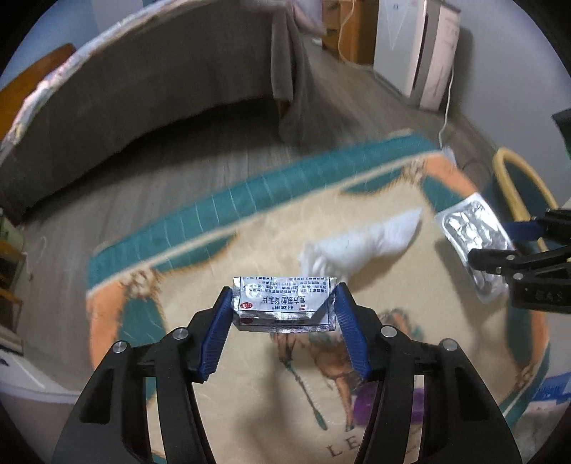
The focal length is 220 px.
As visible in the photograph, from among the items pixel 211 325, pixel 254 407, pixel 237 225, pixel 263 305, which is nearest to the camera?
pixel 211 325

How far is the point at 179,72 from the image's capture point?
0.417 metres

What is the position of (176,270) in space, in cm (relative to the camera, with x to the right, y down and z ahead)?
(-10.1, 3.2, 18.4)

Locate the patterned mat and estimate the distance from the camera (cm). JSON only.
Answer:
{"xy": [200, 286], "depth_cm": 18.0}

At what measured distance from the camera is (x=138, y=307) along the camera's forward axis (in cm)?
16.8

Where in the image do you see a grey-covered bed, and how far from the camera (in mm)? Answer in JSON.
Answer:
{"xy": [143, 89], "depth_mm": 425}

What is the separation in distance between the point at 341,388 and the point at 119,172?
36.42 inches

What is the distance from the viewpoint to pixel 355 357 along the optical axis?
7.1 cm

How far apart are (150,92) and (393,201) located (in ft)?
2.184

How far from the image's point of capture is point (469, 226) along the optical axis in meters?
0.149

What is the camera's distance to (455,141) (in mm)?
643

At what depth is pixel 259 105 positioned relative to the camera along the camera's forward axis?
77.2cm

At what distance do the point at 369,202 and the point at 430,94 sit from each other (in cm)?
97.5

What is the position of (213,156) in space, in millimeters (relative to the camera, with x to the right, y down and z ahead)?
(-222, -242, 619)

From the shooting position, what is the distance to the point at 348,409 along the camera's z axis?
0.125m

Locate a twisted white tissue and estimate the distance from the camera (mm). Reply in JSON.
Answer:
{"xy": [360, 246], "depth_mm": 156}

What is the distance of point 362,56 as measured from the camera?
1029mm

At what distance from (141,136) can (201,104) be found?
0.471m

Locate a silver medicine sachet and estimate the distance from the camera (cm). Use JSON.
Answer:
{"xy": [282, 311], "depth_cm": 10.7}

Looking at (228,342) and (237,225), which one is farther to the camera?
(237,225)
